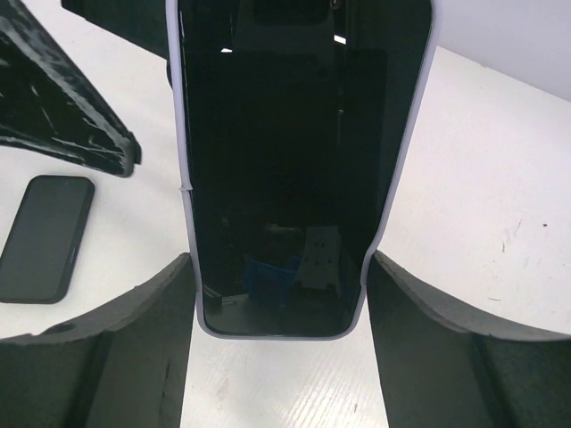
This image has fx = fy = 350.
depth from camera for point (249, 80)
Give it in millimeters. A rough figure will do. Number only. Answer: 103
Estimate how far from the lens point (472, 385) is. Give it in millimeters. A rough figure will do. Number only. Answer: 63
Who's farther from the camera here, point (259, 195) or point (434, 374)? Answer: point (259, 195)
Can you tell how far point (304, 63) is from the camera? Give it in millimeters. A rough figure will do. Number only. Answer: 102
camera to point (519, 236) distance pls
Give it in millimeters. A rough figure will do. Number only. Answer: 426
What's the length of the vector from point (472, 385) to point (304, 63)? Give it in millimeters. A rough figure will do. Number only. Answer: 90
